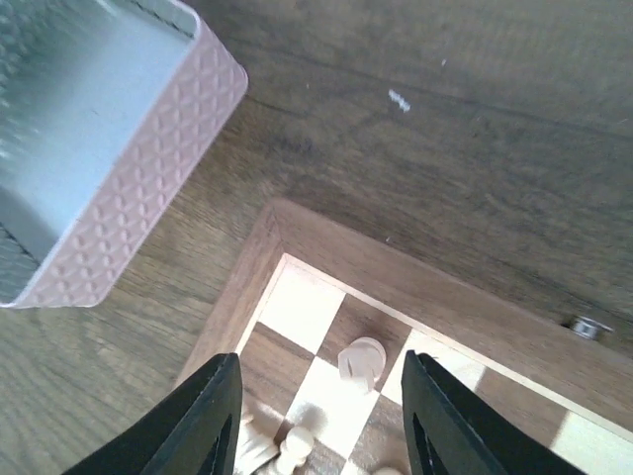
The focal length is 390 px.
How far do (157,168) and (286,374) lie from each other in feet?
0.405

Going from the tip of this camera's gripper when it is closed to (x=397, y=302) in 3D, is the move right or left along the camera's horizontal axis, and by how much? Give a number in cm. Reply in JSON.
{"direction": "right", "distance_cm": 3.3}

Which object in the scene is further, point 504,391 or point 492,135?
point 492,135

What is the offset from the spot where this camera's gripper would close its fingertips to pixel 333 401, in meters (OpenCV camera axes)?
(0.006, 0.034, 0.065)

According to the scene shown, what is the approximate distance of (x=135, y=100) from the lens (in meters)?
0.243

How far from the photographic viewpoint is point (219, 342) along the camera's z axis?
0.178 metres

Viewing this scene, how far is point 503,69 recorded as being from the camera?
0.187 meters

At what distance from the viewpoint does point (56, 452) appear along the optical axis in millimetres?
221

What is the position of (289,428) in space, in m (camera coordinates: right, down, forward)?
(-0.011, 0.082, 0.164)

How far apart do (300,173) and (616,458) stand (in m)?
0.174

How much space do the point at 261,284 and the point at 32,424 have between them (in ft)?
0.586

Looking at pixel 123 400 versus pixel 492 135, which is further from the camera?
pixel 123 400

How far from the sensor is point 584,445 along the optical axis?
136 mm

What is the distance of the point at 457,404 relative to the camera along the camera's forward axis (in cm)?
6.7

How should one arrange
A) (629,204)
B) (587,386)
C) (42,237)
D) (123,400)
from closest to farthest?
(587,386) < (629,204) < (123,400) < (42,237)

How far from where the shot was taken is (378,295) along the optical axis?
16.3 cm

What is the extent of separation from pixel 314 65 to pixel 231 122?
0.057m

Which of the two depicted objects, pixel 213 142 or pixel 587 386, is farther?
pixel 213 142

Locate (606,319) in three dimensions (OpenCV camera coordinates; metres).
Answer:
(0.123, 0.034, 0.160)

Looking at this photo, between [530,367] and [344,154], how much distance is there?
0.127m

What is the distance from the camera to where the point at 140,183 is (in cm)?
19.9

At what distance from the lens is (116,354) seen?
8.70 inches

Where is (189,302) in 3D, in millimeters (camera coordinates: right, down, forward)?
(-69, 36, 213)

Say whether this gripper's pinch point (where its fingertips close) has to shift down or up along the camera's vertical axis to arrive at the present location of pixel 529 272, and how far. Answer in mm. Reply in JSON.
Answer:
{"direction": "up", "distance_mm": 19}

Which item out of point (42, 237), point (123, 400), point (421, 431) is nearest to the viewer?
point (421, 431)

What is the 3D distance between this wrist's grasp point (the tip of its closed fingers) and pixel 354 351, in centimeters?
6.3

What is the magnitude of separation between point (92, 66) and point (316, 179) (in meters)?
0.181
